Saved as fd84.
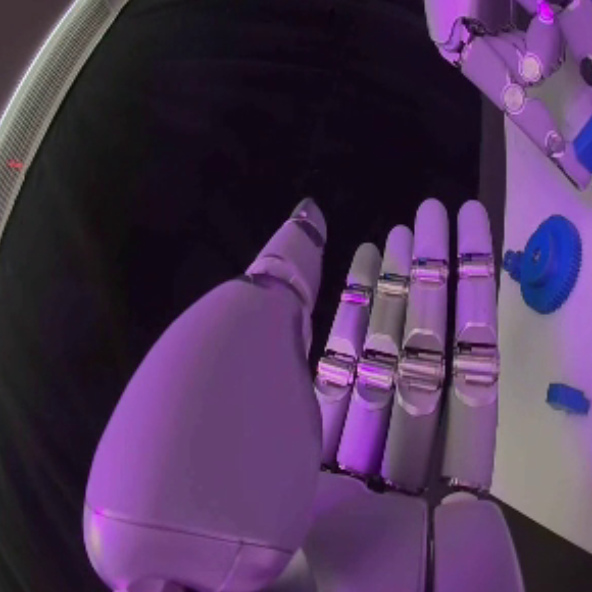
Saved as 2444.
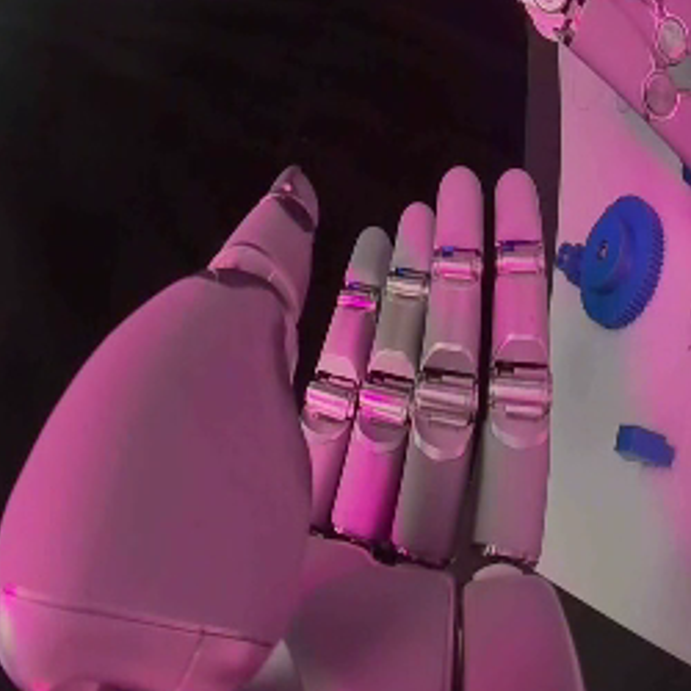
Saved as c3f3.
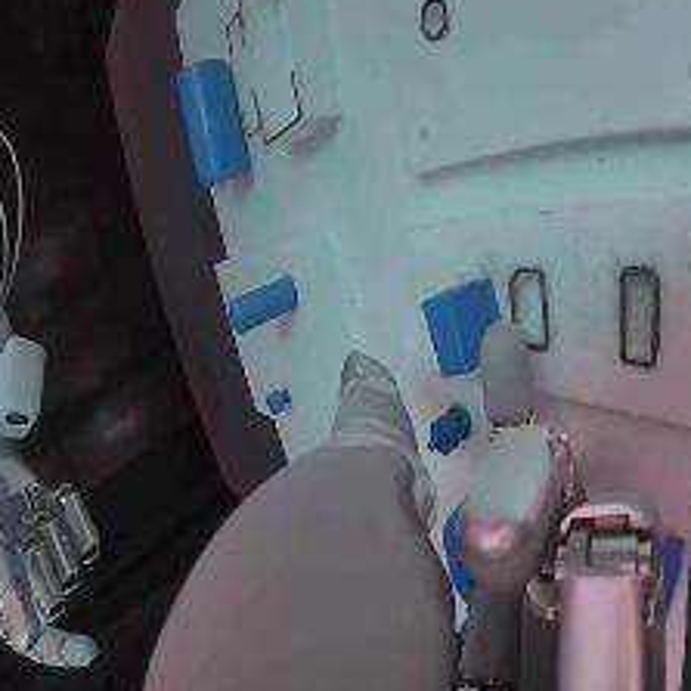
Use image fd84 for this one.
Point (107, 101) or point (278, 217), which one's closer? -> That would be point (278, 217).
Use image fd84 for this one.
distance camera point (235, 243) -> Point (235, 243) sits about 62.8 cm away.
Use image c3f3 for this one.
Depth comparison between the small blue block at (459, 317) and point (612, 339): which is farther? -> The small blue block at (459, 317) is the farther one.
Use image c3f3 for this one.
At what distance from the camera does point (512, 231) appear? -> Estimated at 13.1 cm.
